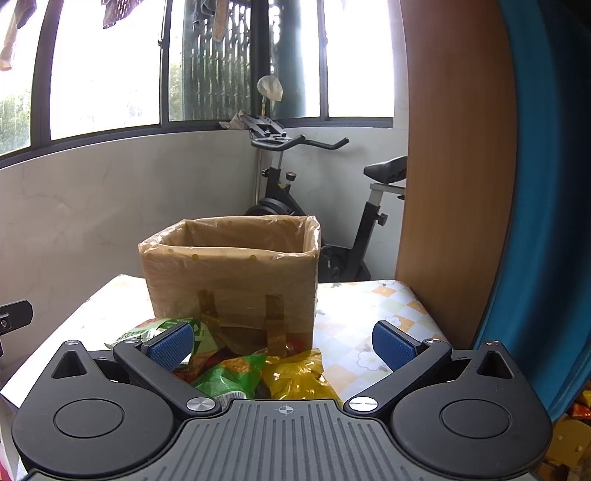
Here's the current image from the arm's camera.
Input: Estimate depth: pixel (494, 180). [centimeters]
Output: 49.9
Input: Estimate depth: pixel (236, 307). [centimeters]
Output: 43.2
Input: Estimate depth: pixel (238, 228). [centimeters]
Output: 59.3
Input: Estimate depth: pixel (398, 121). [centimeters]
Output: 116.9
Input: Estimate depth: pixel (337, 238). [centimeters]
Output: 163.8
Input: Estimate depth: pixel (197, 44). [centimeters]
Output: 142.4
Input: Say the depth of pixel (261, 265). [centimeters]
Output: 39.7
